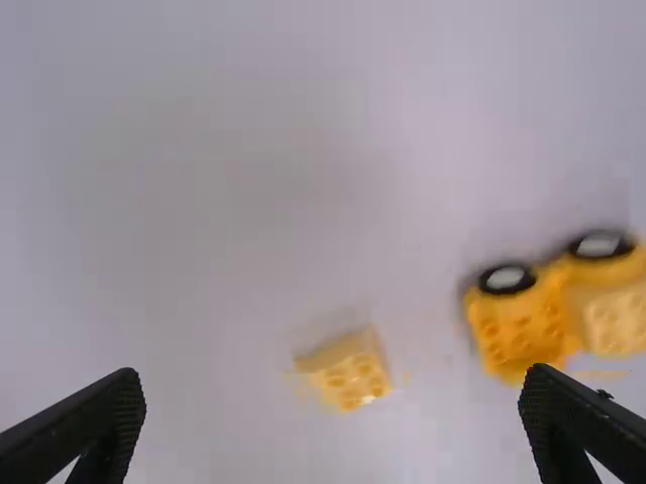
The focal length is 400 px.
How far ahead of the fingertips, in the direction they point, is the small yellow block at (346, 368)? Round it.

0.09 m

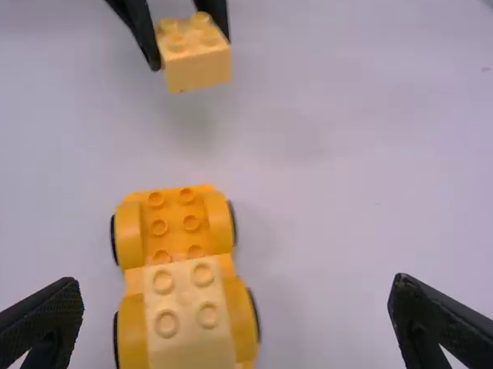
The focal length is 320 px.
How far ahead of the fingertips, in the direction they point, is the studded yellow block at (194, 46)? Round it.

0.09 m

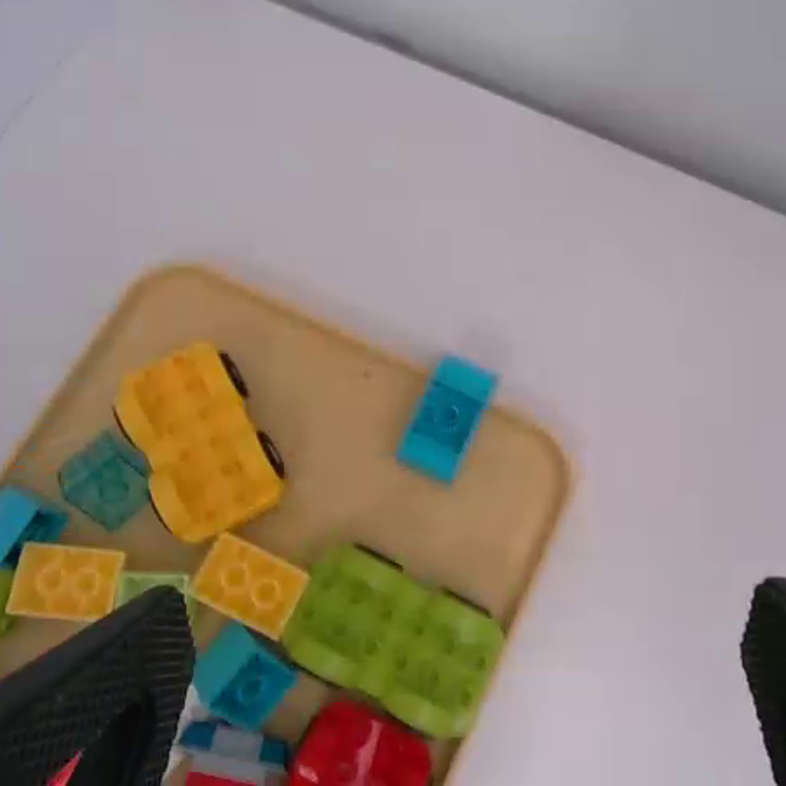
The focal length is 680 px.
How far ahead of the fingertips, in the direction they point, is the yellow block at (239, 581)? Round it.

0.17 m

